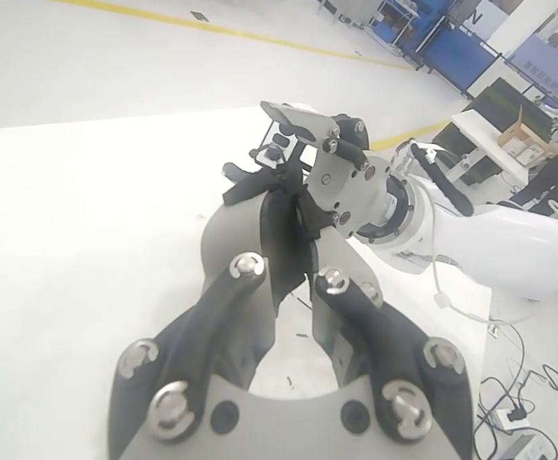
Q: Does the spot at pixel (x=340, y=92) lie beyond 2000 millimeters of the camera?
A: Yes.
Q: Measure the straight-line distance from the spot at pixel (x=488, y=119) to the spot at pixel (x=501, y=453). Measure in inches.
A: 89.4 inches.
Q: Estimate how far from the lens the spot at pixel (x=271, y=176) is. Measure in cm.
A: 13.4 centimeters.
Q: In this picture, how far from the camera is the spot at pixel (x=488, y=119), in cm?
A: 232.5 centimeters.
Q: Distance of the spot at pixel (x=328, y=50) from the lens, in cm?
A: 330.8 centimeters.
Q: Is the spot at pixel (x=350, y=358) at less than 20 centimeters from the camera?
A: Yes.
